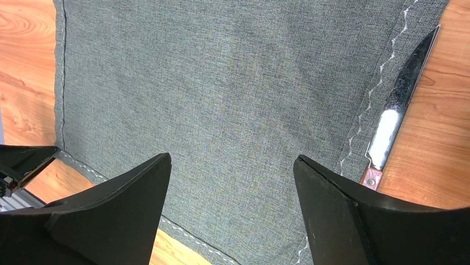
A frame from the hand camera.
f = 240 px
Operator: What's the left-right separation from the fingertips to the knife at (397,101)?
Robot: 13.9 cm right
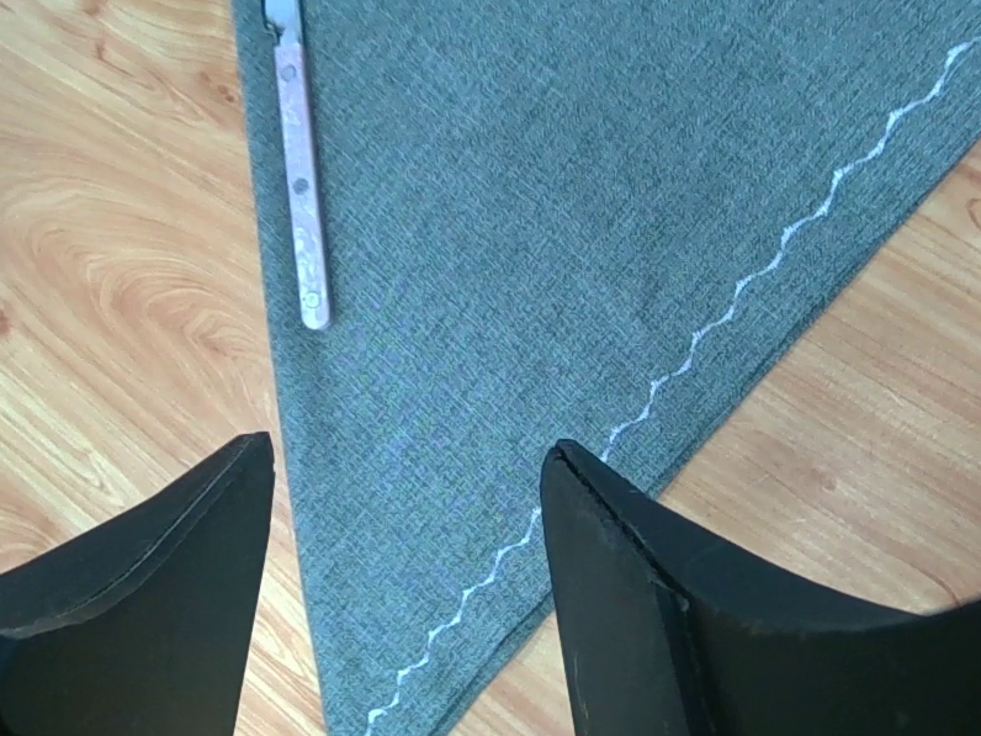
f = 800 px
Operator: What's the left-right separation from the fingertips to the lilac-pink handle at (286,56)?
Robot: 4.8 cm left
